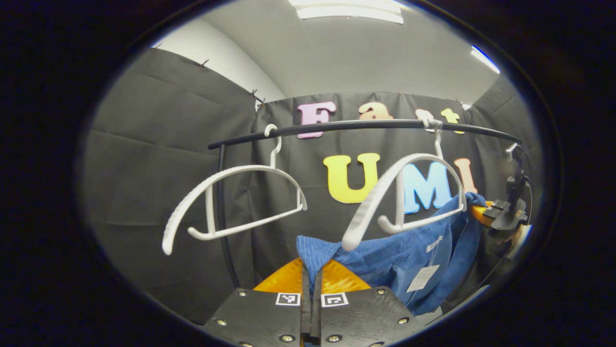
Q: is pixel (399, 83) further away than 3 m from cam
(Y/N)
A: N
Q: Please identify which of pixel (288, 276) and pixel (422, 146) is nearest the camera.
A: Pixel (288, 276)
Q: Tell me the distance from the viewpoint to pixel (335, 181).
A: 0.877 m
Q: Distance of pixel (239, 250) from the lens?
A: 0.807 m
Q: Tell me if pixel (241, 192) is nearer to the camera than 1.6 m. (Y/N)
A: Y
